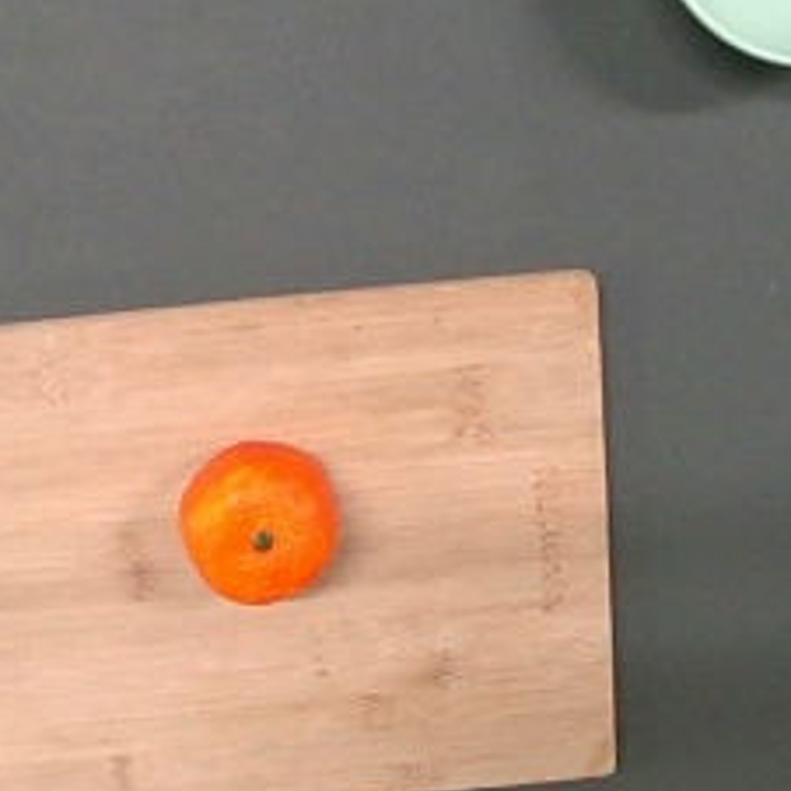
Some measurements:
Measured in real life, the narrower of the orange at [260, 516] and the wooden board at [78, 684] is the orange.
Measured against the orange at [260, 516], the wooden board at [78, 684] falls to the left in the image.
Looking at the image, the orange at [260, 516] is positioned relative to the wooden board at [78, 684] in this vertical direction: up.
